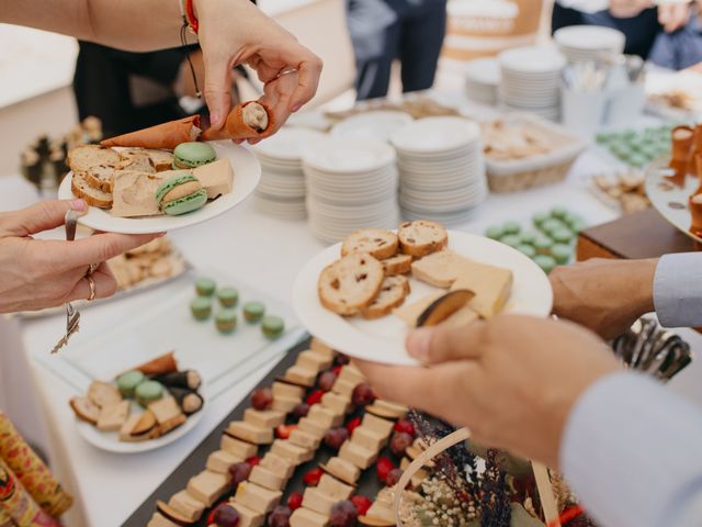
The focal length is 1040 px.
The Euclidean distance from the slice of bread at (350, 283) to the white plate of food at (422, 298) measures 55 millimeters.
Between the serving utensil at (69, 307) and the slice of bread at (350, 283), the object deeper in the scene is the serving utensil.
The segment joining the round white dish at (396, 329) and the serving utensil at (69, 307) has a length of 316 millimeters.
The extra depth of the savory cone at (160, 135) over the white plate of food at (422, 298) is 169 millimeters.
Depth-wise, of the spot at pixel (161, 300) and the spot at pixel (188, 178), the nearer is the spot at pixel (188, 178).
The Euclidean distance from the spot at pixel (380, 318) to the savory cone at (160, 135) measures 307 millimeters.
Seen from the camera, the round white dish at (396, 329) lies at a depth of 755 millimeters.
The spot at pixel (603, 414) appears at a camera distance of 589 millimeters.
